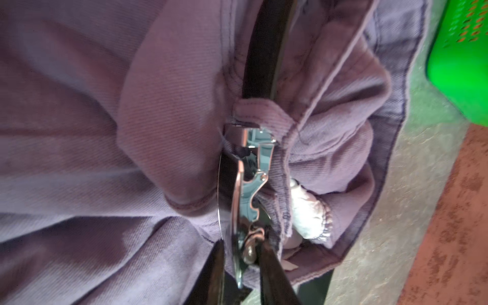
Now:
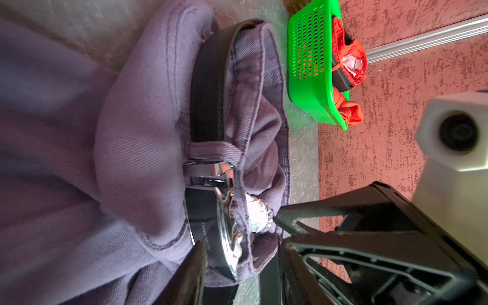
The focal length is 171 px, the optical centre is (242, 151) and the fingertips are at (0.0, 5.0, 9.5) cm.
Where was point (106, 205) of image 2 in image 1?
[120, 142]
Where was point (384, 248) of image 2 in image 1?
out of view
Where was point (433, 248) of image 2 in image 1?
out of view
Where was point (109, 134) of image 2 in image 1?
[138, 64]
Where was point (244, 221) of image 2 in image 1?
[280, 220]
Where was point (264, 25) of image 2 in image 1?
out of view
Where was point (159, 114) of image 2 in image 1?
[199, 50]
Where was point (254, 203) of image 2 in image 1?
[306, 203]
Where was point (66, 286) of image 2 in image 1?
[89, 204]
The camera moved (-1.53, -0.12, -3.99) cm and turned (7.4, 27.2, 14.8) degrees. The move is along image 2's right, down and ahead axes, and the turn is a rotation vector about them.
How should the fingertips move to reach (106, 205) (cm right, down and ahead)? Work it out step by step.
Same point in image 1: (120, 142)
Lens distortion: small
Without the rotation = (120, 142) rotated by (-7.4, -27.2, -14.8) degrees = (-86, 239)
Disparity in x = -86 - 106 = -192 px
Pixels from centre = -86 - 242 = -328 px
Depth = (focal length * move right - pixels from centre * move ahead) / disparity = (171 * (-1.53) - (-328) * (-3.99)) / (-192) = (-261.63 - 1308.72) / (-192) = -1570.35 / (-192) = 8.2 cm
Right of the camera ~ -6.5 cm
Down from the camera ~ 2.4 cm
From the fingertips = (right, down, depth) - fingertips = (-6.5, 2.4, 8.2) - (0.0, 5.0, 9.5) = (-6.5, -2.6, -1.3) cm
Is that point where the fingertips would close? no
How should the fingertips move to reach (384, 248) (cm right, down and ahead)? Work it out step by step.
Same point in image 1: out of view, so can't triangulate
Depth by eye ~ 9.8 cm
Right of the camera ~ 8.2 cm
Down from the camera ~ 5.2 cm
From the fingertips = (right, down, depth) - fingertips = (8.2, 5.2, 9.8) - (0.0, 5.0, 9.5) = (8.2, 0.2, 0.3) cm
Is that point where the fingertips would close? no
